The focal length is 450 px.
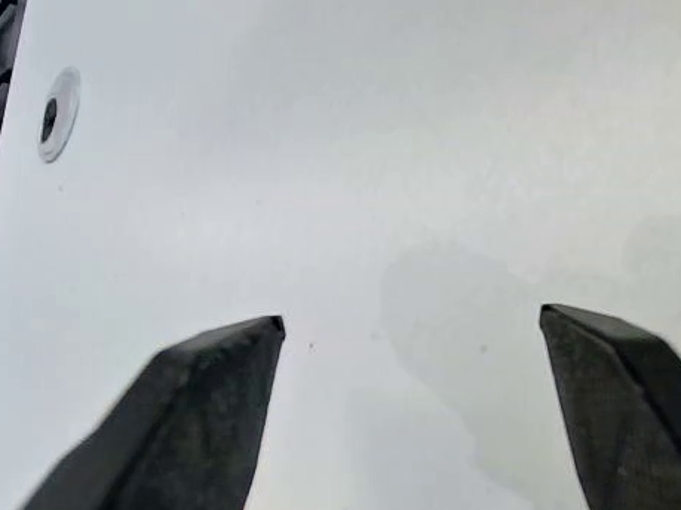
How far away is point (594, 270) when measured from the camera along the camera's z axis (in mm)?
104

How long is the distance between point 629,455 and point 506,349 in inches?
2.25

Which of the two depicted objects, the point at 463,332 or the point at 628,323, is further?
the point at 463,332

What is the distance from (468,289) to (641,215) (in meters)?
0.046

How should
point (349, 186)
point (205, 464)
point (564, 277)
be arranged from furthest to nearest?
point (349, 186), point (564, 277), point (205, 464)

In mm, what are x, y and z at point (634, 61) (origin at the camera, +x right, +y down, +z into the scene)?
(72, -47, 109)

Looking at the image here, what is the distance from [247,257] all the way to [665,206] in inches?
5.91

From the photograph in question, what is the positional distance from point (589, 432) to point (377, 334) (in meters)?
0.079

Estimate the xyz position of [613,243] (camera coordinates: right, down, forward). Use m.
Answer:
(0.065, -0.003, 0.103)

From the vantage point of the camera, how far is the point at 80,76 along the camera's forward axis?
372mm

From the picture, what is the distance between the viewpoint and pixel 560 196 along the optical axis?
11.4 centimetres

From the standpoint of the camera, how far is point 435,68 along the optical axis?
150 mm

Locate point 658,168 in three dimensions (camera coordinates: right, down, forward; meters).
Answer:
(0.074, -0.020, 0.100)

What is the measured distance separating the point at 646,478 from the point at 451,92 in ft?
0.397

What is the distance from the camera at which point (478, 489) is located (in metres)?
0.110

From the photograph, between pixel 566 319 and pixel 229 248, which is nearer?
pixel 566 319

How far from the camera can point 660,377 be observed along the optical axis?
5.7 cm

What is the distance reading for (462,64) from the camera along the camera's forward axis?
0.472 feet

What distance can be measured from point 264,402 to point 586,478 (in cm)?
6.2

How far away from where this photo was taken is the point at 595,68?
0.115 metres

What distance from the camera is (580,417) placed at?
74 millimetres

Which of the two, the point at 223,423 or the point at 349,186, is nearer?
the point at 223,423

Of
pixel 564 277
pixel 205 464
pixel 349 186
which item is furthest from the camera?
pixel 349 186
